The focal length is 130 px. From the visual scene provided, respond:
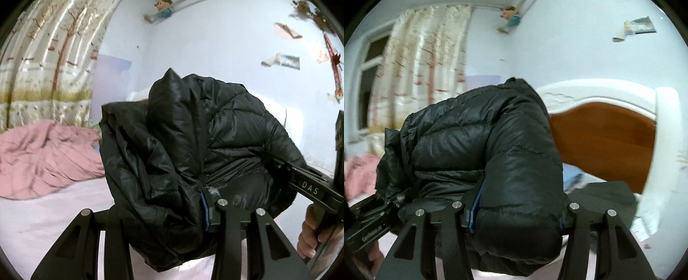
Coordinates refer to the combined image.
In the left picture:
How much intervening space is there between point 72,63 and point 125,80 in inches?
24.01

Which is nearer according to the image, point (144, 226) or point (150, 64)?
point (144, 226)

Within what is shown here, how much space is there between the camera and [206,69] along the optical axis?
0.78 meters

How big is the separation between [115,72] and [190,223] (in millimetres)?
1411

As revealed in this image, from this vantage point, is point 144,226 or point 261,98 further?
point 261,98

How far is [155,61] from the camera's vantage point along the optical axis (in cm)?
110.0

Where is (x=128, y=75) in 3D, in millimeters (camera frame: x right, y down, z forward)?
(-449, -735, 1231)

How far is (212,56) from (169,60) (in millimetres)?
413

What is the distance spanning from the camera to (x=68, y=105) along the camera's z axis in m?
0.81

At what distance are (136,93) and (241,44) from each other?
1.04 meters

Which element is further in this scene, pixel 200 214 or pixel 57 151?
pixel 57 151

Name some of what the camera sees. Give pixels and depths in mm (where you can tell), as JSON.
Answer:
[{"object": "black quilted puffer jacket", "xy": [172, 140], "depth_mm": 84}, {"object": "patterned curtain", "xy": [43, 64]}, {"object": "pale pink sheet", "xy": [54, 226]}, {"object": "crumpled pink blanket", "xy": [43, 159]}]

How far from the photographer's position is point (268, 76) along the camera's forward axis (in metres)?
0.52

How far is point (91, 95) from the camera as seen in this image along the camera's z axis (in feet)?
3.26

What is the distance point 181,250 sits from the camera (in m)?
0.06

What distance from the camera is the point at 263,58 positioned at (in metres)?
0.52

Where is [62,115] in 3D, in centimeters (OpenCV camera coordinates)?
(-87.5, -22.6, 79.1)

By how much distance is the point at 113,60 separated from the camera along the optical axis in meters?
1.04
